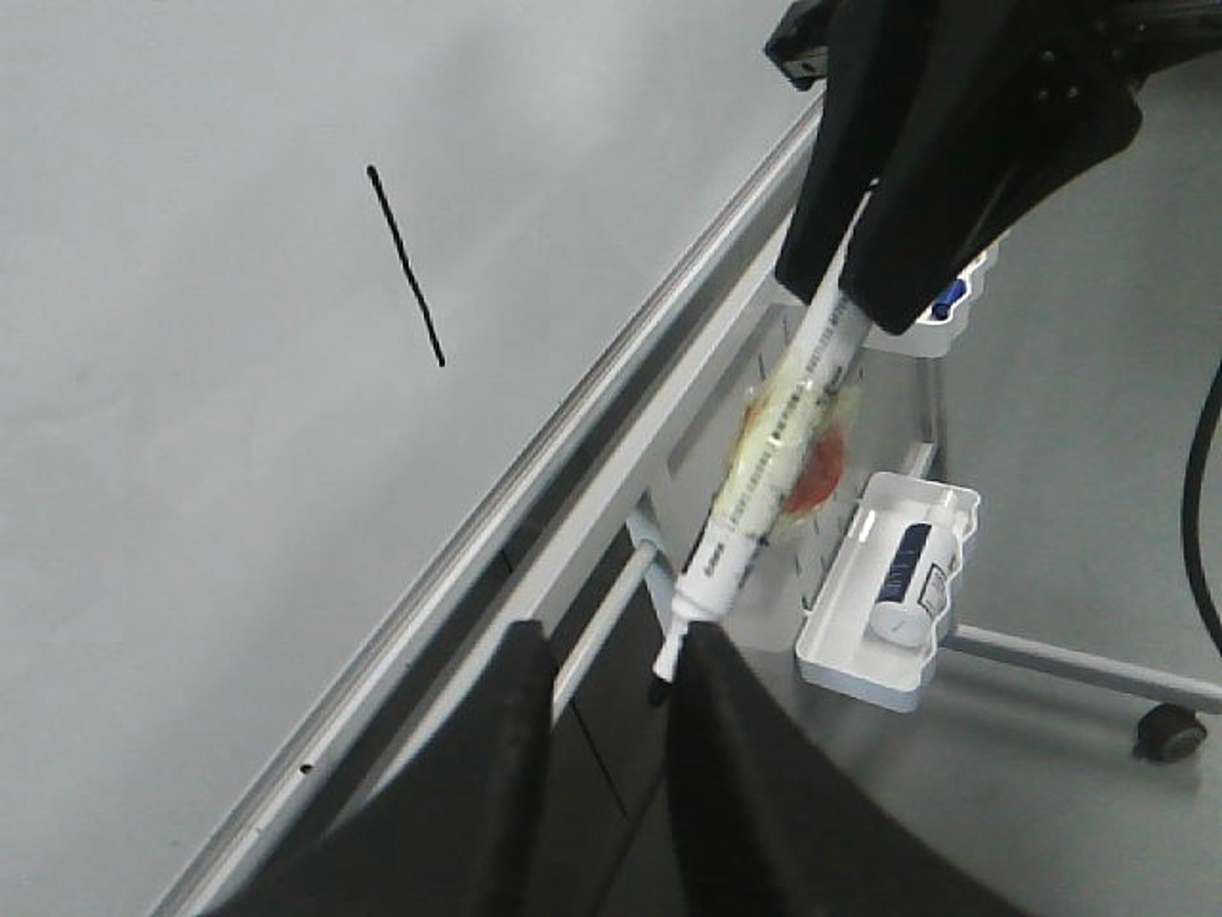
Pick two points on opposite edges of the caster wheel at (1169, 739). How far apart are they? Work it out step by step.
Physical size ≈ 5.9 cm
Endpoints: (1166, 763), (1175, 706)
Apparent size = √((1175 - 1166)² + (763 - 706)²) = 58 px
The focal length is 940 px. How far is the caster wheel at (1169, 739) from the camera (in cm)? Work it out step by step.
Distance from the camera = focal length · physical size / apparent size = 940 · 5.9 / 58 = 95.6 cm
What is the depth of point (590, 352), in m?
0.358
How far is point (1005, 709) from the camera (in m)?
1.074
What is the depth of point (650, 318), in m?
0.397
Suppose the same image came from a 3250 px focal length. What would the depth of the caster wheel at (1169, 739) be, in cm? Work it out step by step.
Distance from the camera = focal length · physical size / apparent size = 3250 · 5.9 / 58 = 330.6 cm
